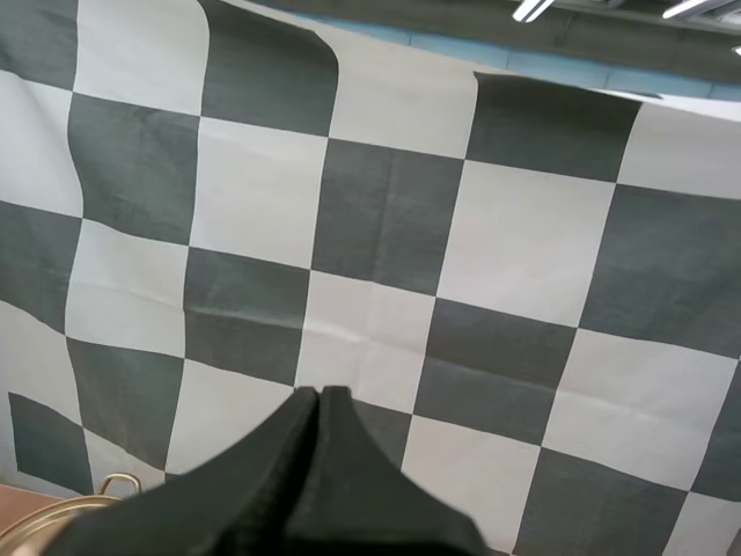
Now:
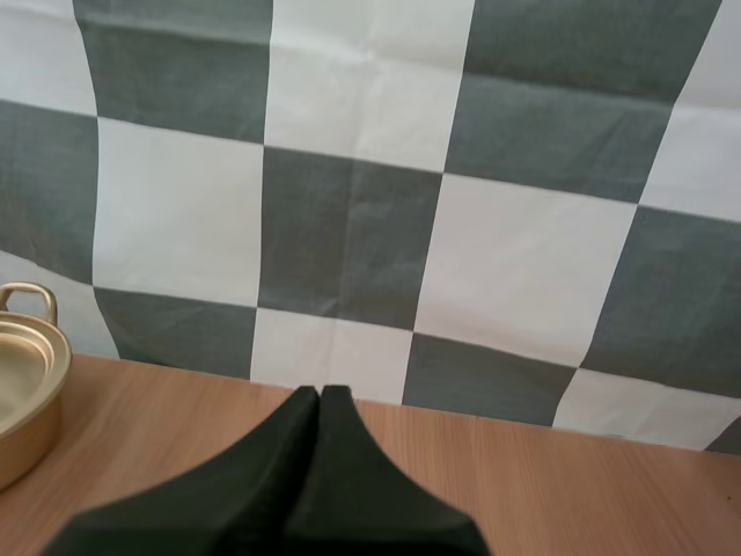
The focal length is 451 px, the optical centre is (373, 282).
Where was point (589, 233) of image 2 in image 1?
[511, 460]
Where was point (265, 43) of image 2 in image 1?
[300, 328]
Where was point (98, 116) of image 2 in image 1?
[185, 358]
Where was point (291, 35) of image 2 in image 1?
[316, 326]
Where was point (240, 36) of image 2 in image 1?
[284, 323]
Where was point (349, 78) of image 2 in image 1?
[352, 353]
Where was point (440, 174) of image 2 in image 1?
[410, 414]
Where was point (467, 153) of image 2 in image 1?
[428, 403]
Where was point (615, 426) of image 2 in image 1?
out of view
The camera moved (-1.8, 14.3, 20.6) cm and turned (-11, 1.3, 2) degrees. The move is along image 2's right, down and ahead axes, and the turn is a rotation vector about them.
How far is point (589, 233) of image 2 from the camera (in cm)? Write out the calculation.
In image 1: (511, 460)
Lens distortion: small
With the camera's turn undone = (511, 460) rotated by (11, -1.3, -2) degrees = (497, 361)
Shift in y = 361 − 233 = 128 px
Pixels from centre = 361 − 282 = 79 px
Depth = (focal length × move down − pixels from centre × move ahead) ÷ shift = (451 × 14.3 − 79 × 20.6) ÷ 128 = (6449.3 − 1627.4) ÷ 128 = 4821.9 ÷ 128 = 37.7 cm
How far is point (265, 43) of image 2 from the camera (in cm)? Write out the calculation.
In image 1: (300, 328)
Lens distortion: small
With the camera's turn undone = (300, 328) rotated by (11, -1.3, -2) degrees = (290, 244)
Shift in y = 244 − 43 = 201 px
Pixels from centre = 244 − 282 = -38 px
Depth = (focal length × move down − pixels from centre × move ahead) ÷ shift = (451 × 14.3 − (-38) × 20.6) ÷ 201 = (6449.3 − (-782.8)) ÷ 201 = 7232.1 ÷ 201 = 36.0 cm
